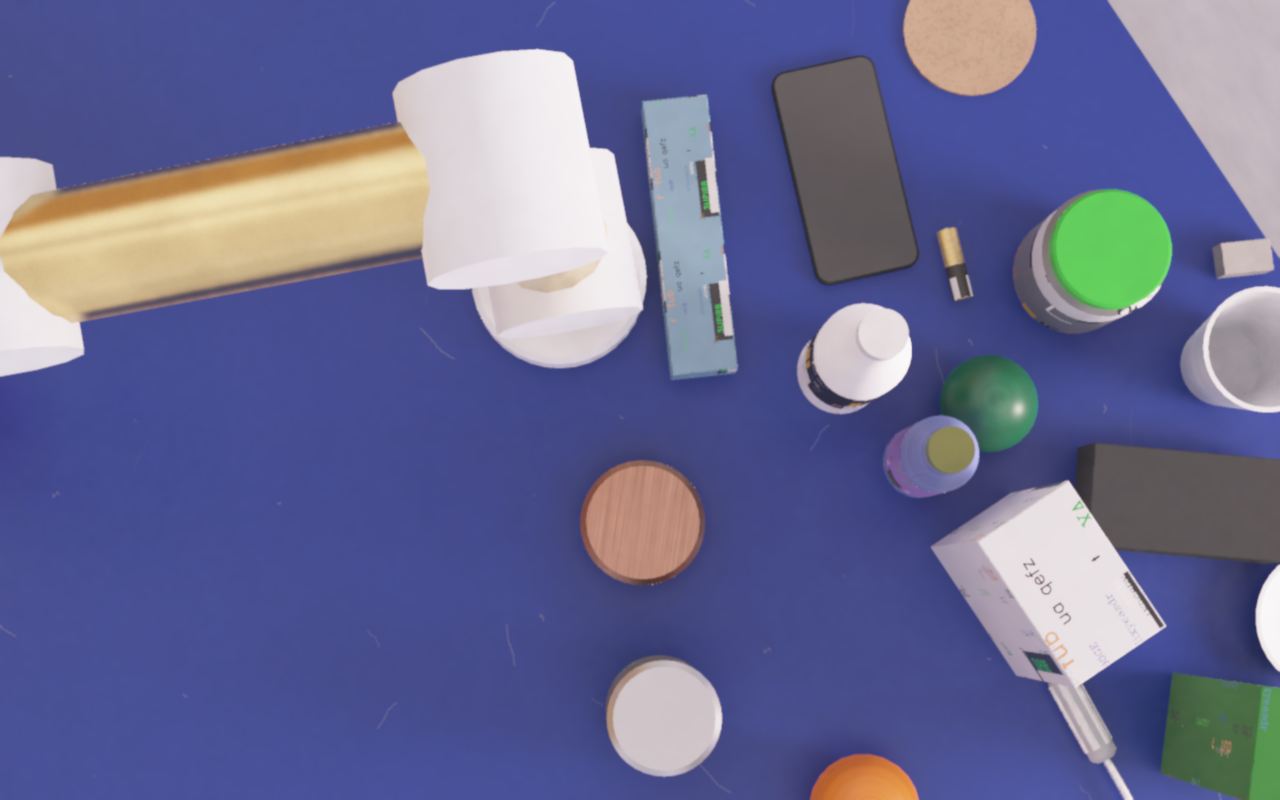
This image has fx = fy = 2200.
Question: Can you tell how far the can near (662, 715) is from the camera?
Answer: 4.6 ft

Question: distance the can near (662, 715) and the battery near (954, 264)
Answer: 1.3 ft

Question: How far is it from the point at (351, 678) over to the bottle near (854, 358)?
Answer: 1.4 ft

